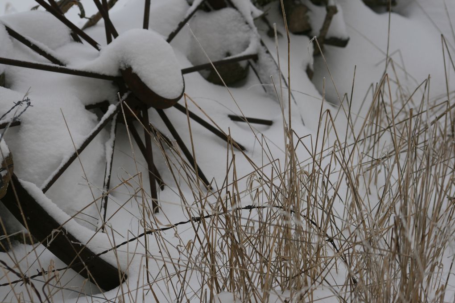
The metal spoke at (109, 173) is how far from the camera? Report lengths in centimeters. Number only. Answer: 181.1
